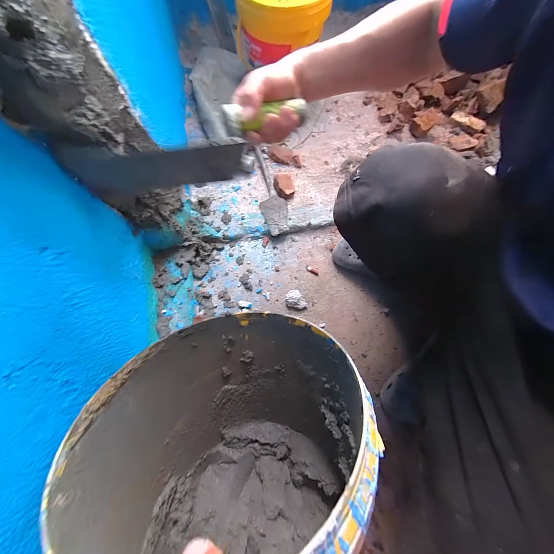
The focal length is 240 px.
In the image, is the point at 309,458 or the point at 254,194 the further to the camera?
the point at 254,194

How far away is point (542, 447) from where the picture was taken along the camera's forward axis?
0.219m

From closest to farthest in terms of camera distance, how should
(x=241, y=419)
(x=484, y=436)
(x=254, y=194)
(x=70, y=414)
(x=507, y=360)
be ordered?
1. (x=484, y=436)
2. (x=507, y=360)
3. (x=70, y=414)
4. (x=241, y=419)
5. (x=254, y=194)

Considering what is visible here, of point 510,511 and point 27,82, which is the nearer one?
point 510,511

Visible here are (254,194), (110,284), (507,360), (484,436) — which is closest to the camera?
(484,436)

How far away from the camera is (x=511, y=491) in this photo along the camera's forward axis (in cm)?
19.8

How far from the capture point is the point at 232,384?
0.455 meters

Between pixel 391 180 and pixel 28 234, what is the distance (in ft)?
1.343

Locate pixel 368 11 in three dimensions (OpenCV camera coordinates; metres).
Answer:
(0.353, -1.028, 0.932)

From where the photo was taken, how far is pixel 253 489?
44.3 centimetres

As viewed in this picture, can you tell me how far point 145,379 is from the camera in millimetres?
349

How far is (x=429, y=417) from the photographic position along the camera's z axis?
0.888 ft

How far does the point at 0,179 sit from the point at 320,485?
607mm

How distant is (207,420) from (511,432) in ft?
1.428

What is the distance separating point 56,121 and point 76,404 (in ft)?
1.167

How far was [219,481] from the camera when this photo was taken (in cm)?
45.3

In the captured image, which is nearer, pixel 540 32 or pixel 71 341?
pixel 540 32

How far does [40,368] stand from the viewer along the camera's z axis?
0.273 meters

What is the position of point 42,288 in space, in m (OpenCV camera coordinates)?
(-0.283, 0.014, 0.290)

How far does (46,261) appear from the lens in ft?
0.982

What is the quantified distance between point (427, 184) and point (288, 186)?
531mm

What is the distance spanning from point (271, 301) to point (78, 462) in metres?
0.447

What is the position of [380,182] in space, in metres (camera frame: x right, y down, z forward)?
(0.099, -0.089, 0.229)
